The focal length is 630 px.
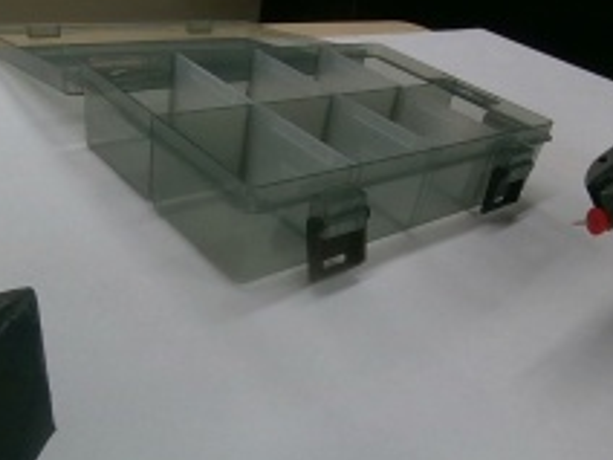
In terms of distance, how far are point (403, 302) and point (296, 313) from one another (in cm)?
4.4

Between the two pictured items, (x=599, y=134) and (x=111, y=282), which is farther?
(x=599, y=134)

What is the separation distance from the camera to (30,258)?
214 millimetres

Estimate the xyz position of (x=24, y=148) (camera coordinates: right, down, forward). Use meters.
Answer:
(-0.127, -0.036, 0.280)

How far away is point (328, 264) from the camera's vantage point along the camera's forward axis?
0.762 feet

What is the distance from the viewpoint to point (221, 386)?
18.1cm

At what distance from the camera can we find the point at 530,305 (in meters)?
0.251

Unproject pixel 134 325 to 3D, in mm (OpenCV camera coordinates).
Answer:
(-55, 30, 195)

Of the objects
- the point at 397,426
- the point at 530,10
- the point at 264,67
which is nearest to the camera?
the point at 397,426

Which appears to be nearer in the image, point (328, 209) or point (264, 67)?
point (328, 209)

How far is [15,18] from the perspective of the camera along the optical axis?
1488mm

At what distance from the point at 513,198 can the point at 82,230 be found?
206 millimetres

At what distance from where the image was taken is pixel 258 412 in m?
0.175

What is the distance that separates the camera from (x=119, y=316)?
0.197 m

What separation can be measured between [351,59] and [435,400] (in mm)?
250

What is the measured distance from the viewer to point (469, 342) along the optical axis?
0.730 ft

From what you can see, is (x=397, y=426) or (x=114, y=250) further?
(x=114, y=250)

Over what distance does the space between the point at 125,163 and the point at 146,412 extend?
0.132m

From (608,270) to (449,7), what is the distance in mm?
1131

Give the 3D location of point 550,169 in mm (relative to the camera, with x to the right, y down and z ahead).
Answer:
(146, -36, 381)

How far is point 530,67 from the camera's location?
23.08 inches

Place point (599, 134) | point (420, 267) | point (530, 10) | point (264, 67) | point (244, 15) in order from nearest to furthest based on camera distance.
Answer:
point (420, 267) < point (264, 67) < point (599, 134) < point (530, 10) < point (244, 15)

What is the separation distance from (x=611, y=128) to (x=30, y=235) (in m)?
0.421
